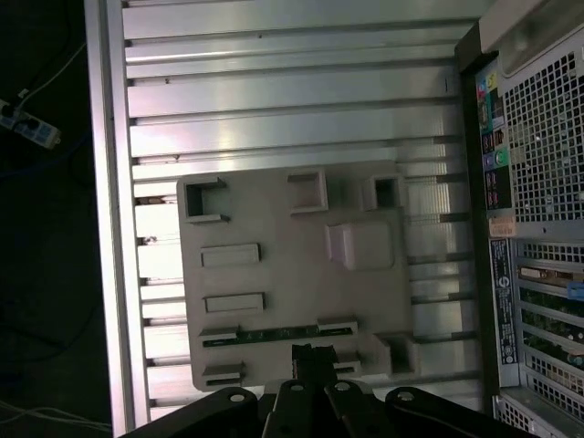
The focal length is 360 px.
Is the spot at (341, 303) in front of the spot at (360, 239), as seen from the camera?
nope
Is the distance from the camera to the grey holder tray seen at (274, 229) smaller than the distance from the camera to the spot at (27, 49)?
yep
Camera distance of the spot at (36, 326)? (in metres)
1.154 metres
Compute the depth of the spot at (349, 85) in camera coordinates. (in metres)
0.360 metres
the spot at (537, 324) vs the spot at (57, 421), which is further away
the spot at (57, 421)
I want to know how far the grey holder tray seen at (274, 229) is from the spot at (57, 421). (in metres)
1.270 metres
